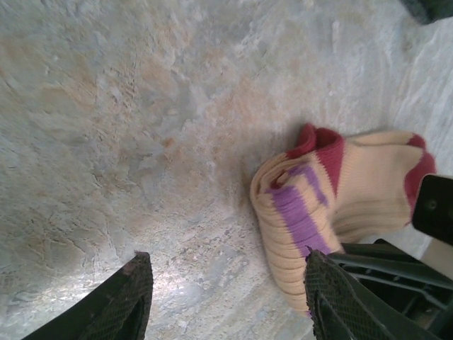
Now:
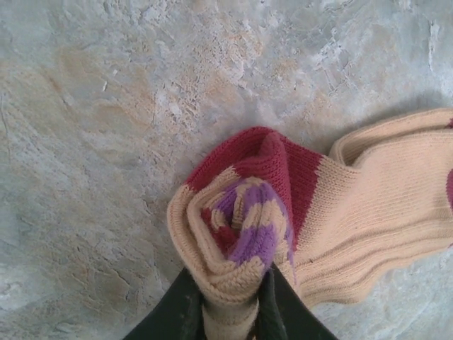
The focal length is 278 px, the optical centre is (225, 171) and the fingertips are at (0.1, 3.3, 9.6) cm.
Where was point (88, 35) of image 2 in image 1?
[27, 24]
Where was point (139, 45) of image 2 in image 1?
[77, 35]
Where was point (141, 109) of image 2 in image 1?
[84, 92]
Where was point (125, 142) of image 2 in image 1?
[71, 121]
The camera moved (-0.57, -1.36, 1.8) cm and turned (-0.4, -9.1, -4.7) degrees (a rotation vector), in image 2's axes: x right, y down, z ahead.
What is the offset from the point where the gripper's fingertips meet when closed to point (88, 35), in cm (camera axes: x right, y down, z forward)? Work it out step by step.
Match in image 1: (27, 24)
Lens distortion: small
Corrected for the turn = (27, 24) rotated by (0.4, 9.1, 4.7) degrees = (98, 22)
Disparity in y = 22 - 35 = -13 px
Pixels from centre = 22 - 171 = -149 px
Depth = (focal length · move down - pixels from centre · move ahead) / disparity = (278 · (-1.36) - (-149) · 1.8) / (-13) = (-378.08 - (-268.2)) / (-13) = -109.88 / (-13) = 8.5 cm
Right of the camera = (x - centre x) · depth / focal length = (88 - 225) · 8.5 / 278 = -4.2 cm
Down from the camera = (y - centre y) · depth / focal length = (35 - 171) · 8.5 / 278 = -4.2 cm
Offset = (right, down, depth) - fingertips = (-4.2, -4.2, 8.5) - (0.1, 3.3, 9.6) = (-4.3, -7.5, -1.1) cm
If I closed now, would that point be between the fingertips? no
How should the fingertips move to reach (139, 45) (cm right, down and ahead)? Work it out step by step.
Match in image 1: (77, 35)
Lens distortion: small, but the point shifts too little to triangulate reliably
Depth by eye ≈ 9.0 cm
Right of the camera = (x - centre x) · depth / focal length = (139 - 225) · 9.0 / 278 = -2.8 cm
Down from the camera = (y - centre y) · depth / focal length = (45 - 171) · 9.0 / 278 = -4.1 cm
Offset = (right, down, depth) - fingertips = (-2.8, -4.1, 9.0) - (0.1, 3.3, 9.6) = (-2.9, -7.4, -0.6) cm
If I closed now, would that point be between the fingertips? no
